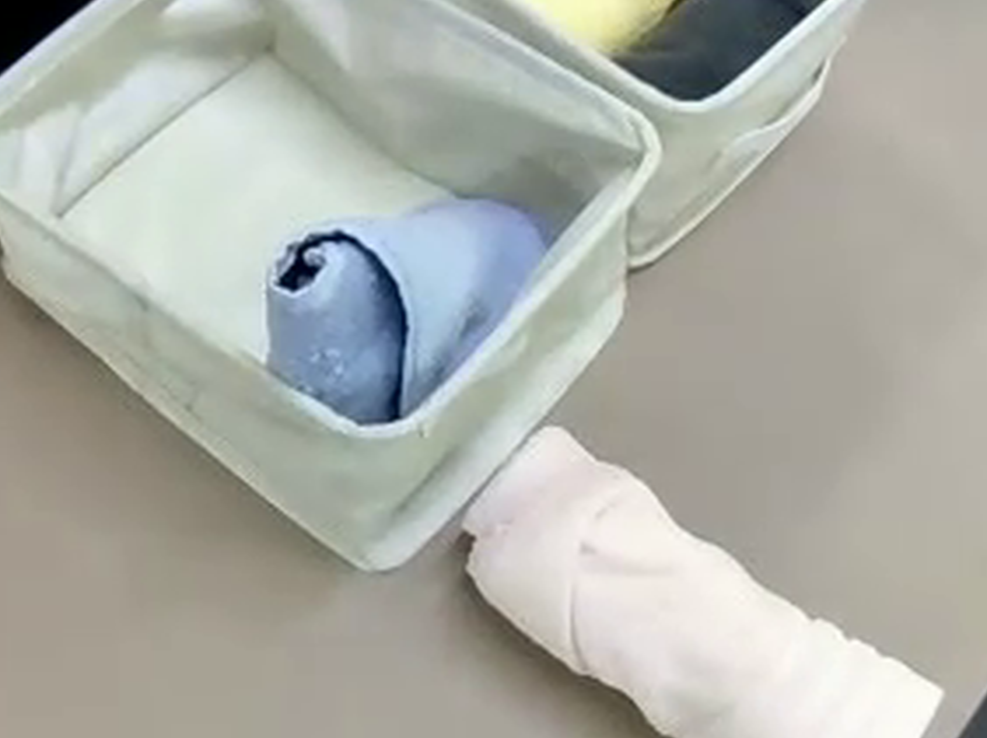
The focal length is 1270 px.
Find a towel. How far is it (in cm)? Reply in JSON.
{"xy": [799, 715], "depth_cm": 51.5}
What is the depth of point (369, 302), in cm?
47.7
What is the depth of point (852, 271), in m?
0.679
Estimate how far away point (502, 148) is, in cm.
62.6
